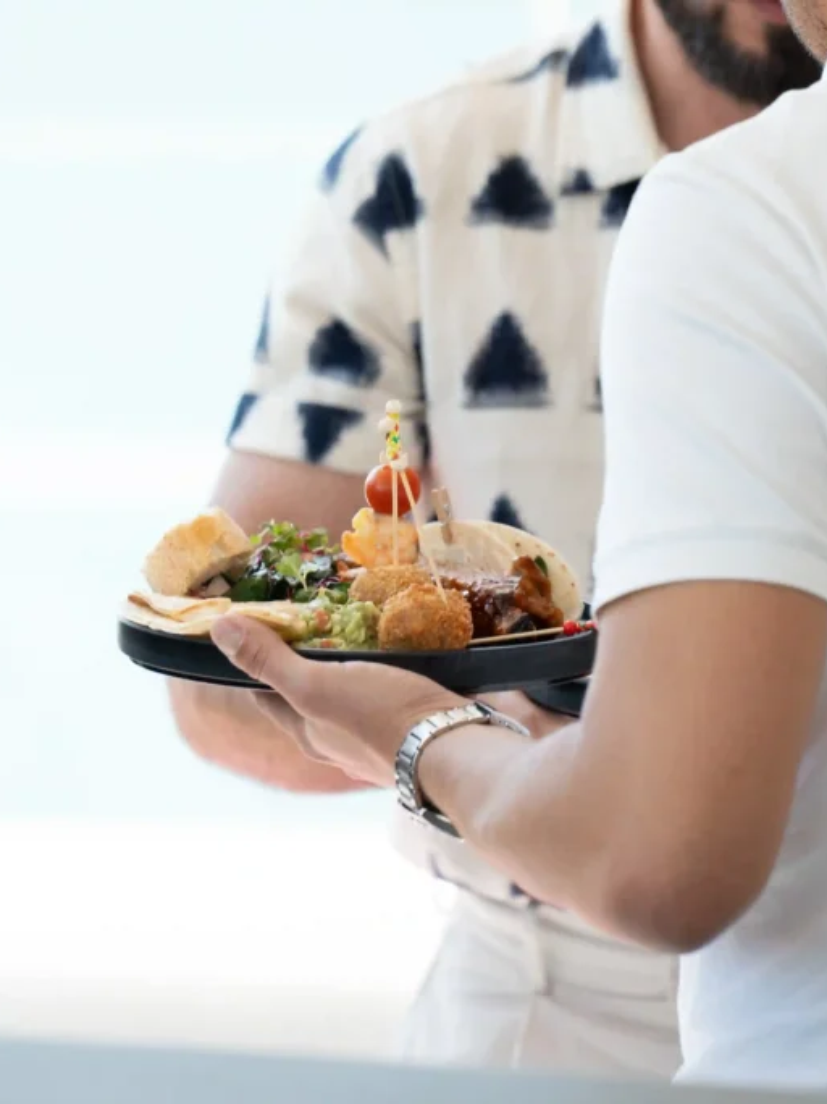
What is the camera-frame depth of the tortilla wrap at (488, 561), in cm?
246.6
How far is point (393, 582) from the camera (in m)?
2.35
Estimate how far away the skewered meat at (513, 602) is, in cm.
236.8
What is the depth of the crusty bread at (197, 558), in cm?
243.2
